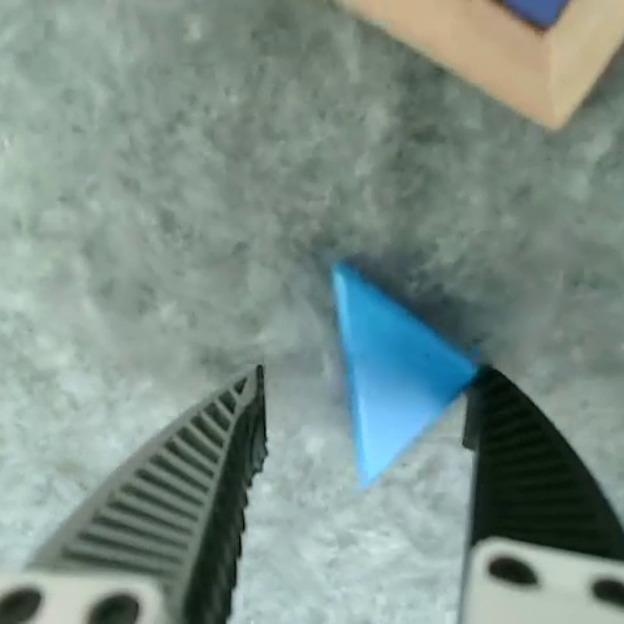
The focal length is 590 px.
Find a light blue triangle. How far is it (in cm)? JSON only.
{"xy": [391, 367], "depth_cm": 11.5}
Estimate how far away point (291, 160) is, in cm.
10.5
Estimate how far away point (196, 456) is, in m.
0.098
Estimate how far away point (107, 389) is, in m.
0.126
